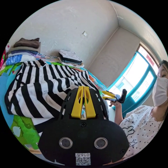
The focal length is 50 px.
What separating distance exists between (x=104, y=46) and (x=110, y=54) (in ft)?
1.48

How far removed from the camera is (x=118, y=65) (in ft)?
4.83

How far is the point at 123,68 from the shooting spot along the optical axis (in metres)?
1.42

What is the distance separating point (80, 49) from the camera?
43.21 inches

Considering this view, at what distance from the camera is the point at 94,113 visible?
0.06 m

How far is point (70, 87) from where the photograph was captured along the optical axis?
36.7 centimetres

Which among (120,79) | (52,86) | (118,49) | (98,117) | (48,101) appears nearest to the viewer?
(98,117)

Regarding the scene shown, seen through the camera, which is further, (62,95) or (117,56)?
(117,56)

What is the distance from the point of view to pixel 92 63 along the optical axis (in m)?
1.99

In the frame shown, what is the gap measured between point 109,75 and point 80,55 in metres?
1.26

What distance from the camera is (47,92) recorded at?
0.761 ft

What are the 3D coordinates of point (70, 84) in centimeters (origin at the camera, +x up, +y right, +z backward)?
(1.1, -11.1, -38.4)

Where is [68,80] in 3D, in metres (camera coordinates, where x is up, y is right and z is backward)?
(0.041, -0.127, -0.376)

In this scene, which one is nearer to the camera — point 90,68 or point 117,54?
point 117,54

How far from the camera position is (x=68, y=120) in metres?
0.05

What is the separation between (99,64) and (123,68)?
3.107 ft

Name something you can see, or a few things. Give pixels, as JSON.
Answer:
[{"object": "teal-framed window", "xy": [140, 80]}]

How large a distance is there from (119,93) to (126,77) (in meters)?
0.77
